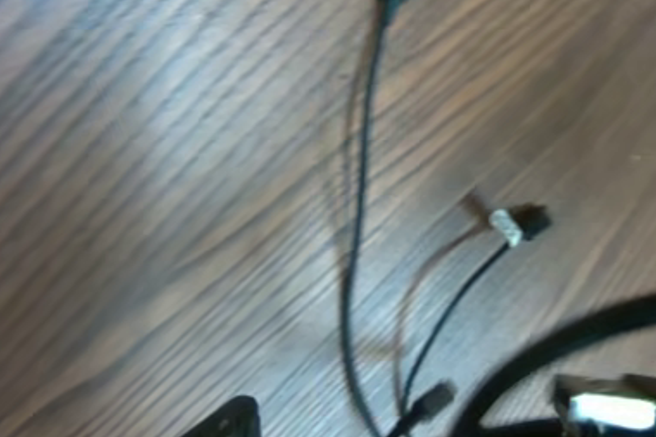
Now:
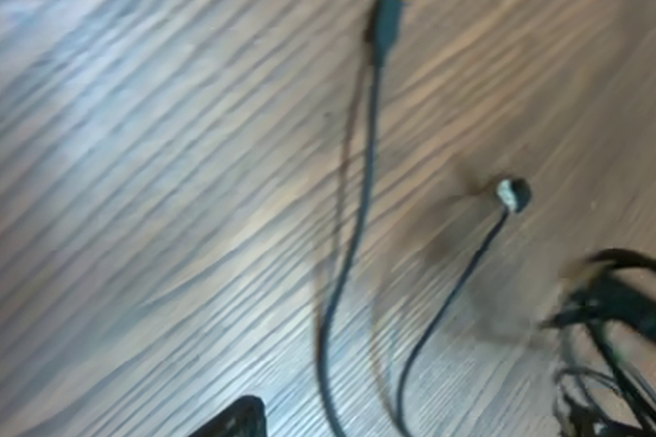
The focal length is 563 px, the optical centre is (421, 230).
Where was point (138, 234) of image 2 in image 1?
[162, 202]
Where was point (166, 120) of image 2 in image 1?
[181, 89]
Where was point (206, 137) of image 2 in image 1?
[221, 105]
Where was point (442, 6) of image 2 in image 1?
out of view
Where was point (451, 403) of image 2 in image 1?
[486, 365]
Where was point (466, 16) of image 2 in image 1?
out of view
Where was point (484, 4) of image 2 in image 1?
out of view
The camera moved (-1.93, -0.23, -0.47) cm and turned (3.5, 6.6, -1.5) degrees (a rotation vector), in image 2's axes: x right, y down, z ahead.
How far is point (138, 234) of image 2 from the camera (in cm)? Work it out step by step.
Match in image 1: (162, 202)
Lens distortion: small
With the camera's turn undone = (162, 202) rotated by (-3.5, -6.6, 1.5) degrees = (80, 228)
Disparity in x = 80 - 138 = -58 px
Pixels from centre = 80 - 421 = -341 px
Depth = (focal length × move right - pixels from centre × move ahead) / disparity = (563 × (-1.93) - (-341) × (-0.47)) / (-58) = (-1086.59 - 160.27) / (-58) = -1246.86 / (-58) = 21.5 cm
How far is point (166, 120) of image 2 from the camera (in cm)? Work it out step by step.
Match in image 1: (181, 89)
Lens distortion: small
With the camera's turn undone = (181, 89) rotated by (-3.5, -6.6, 1.5) degrees = (108, 111)
Disparity in x = 108 - 166 = -58 px
Pixels from centre = 108 - 421 = -313 px
Depth = (focal length × move right - pixels from centre × move ahead) / disparity = (563 × (-1.93) - (-313) × (-0.47)) / (-58) = (-1086.59 - 147.11) / (-58) = -1233.7 / (-58) = 21.3 cm
